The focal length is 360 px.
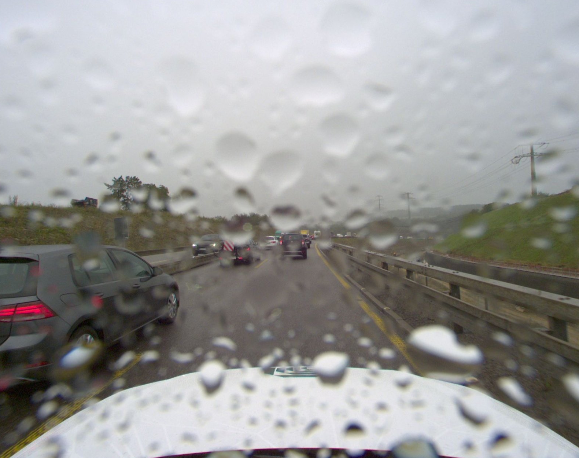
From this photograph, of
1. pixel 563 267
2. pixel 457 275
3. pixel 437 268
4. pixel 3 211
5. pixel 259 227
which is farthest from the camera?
pixel 563 267

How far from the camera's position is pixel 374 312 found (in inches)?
270

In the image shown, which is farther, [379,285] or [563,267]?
[563,267]

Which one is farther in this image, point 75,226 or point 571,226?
point 571,226

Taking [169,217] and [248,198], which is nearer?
[248,198]

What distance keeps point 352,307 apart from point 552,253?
83554 mm

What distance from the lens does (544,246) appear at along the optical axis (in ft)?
258

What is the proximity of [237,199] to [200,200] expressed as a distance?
174 centimetres

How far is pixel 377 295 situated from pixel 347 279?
11.0ft

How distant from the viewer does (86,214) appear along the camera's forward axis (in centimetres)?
4329

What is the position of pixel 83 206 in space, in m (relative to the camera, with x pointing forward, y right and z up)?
(46.54, -27.10, 2.82)

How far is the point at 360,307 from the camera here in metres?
7.32

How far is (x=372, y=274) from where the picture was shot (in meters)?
8.91

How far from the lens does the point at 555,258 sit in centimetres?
6911

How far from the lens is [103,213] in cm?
4765

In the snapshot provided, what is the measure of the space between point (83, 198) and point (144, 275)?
4845cm

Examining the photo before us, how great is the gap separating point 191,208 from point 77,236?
23.2 meters

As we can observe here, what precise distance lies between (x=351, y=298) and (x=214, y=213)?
33.9 feet

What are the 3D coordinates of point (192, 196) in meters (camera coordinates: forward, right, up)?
(16.75, -4.58, 1.49)

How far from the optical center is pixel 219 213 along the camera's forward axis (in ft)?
55.9

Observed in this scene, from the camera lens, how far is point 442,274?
517 cm

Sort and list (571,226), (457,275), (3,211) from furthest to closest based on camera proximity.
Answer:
1. (571,226)
2. (3,211)
3. (457,275)

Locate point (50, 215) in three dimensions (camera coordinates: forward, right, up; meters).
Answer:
(36.39, -24.54, 1.40)
